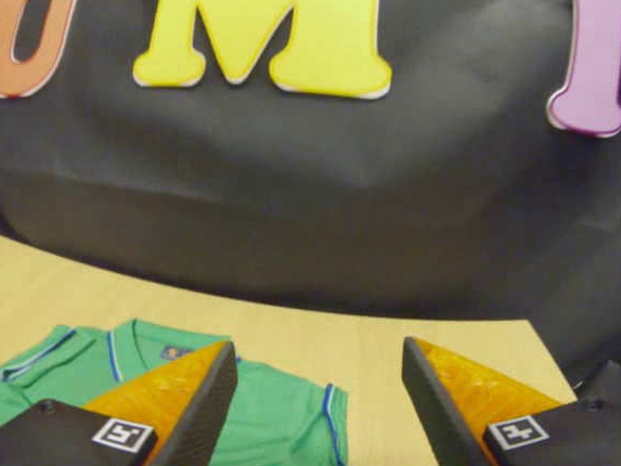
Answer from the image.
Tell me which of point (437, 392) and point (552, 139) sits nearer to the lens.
Point (437, 392)
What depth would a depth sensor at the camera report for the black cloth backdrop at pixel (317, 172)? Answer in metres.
0.433 m
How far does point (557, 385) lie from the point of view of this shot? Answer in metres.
0.350 m
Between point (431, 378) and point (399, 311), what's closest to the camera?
Point (431, 378)
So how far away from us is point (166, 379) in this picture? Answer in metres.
0.107 m
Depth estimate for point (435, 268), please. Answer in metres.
0.488 m
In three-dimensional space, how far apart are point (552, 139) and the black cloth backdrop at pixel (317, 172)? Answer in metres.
0.330 m
